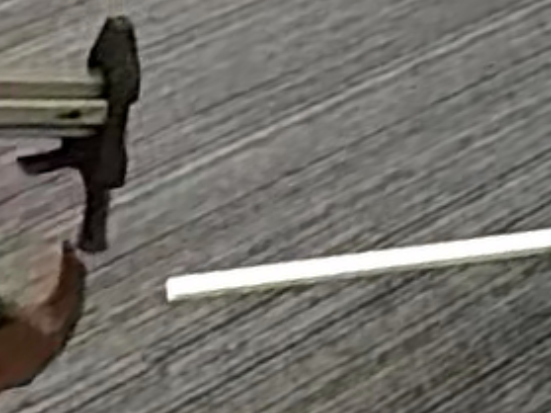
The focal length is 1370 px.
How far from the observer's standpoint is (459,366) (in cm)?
112.1

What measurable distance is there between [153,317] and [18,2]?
0.494 m

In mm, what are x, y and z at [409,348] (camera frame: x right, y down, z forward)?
(110, 116, 1121)

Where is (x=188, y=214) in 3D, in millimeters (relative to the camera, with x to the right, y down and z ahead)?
(-80, 7, 1263)

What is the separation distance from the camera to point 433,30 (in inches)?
58.47

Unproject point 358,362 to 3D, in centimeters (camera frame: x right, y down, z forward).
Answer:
(6.8, 12.8, 112.9)

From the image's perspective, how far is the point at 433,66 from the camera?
143.6 cm

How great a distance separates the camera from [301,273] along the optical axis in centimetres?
121.0

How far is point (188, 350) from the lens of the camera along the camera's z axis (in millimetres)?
1140

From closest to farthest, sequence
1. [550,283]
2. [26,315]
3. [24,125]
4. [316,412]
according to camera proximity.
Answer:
[24,125] → [26,315] → [316,412] → [550,283]

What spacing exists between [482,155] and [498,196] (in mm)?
64

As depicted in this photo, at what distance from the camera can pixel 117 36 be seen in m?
0.579

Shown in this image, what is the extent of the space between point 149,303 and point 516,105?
44.6cm

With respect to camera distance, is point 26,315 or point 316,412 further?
point 316,412

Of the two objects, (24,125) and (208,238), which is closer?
(24,125)

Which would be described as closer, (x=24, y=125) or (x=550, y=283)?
(x=24, y=125)

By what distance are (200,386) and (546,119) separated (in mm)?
463

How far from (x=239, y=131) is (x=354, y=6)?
237 mm

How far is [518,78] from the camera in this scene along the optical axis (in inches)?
55.23

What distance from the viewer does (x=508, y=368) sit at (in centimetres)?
114.9

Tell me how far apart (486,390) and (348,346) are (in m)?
0.119

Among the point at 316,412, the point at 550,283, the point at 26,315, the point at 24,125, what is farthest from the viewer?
the point at 550,283

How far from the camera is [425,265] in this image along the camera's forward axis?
120.6 cm
